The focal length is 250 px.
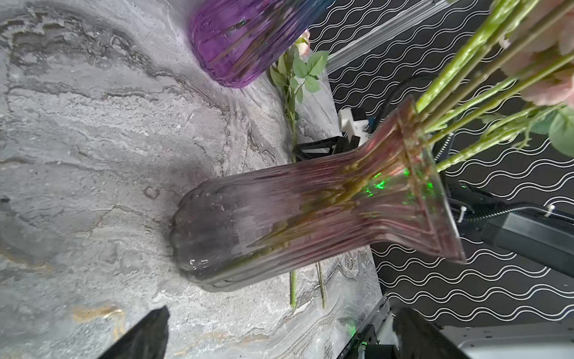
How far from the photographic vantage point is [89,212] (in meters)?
0.177

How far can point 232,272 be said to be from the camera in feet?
0.642

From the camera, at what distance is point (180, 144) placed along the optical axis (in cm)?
25.9

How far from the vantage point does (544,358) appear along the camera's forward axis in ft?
1.086

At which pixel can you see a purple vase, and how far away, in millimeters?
(254, 25), 294 millimeters

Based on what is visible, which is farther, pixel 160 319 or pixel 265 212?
pixel 265 212

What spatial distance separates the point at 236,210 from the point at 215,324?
0.123 metres

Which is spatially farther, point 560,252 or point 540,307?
point 540,307

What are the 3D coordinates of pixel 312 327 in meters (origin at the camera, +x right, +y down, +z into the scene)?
(0.037, 0.205, 0.366)

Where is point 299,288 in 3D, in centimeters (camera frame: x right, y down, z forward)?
(1.9, 15.0, 36.7)

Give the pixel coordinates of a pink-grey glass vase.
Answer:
[299,218]

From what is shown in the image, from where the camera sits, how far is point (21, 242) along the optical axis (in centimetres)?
14.5

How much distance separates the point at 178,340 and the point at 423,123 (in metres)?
0.234

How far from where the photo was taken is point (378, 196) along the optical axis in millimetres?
137

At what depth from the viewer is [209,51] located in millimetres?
308

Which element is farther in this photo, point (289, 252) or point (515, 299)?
point (515, 299)

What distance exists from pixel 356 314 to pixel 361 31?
2.523 ft

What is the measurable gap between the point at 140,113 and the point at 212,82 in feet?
0.405

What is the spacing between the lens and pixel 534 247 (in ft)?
1.037
